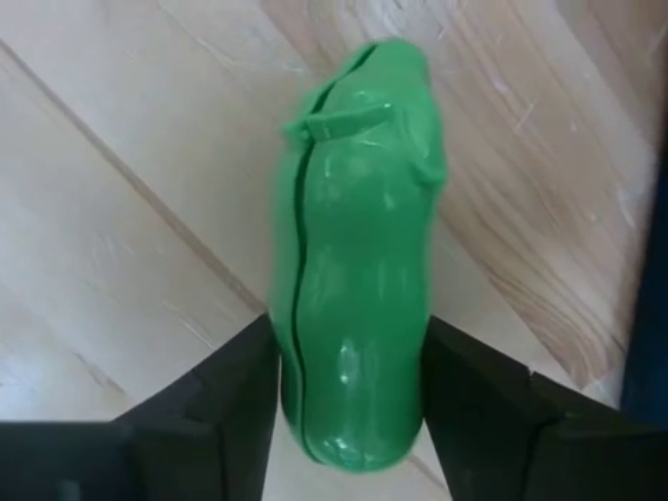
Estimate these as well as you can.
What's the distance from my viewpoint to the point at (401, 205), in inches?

3.2 inches

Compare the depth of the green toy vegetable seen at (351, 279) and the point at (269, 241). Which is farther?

the point at (269, 241)

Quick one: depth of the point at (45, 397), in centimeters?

11.3 centimeters

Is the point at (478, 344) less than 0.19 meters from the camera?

yes

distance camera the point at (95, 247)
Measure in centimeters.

10.2 centimeters

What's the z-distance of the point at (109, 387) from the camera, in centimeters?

11.3 centimeters

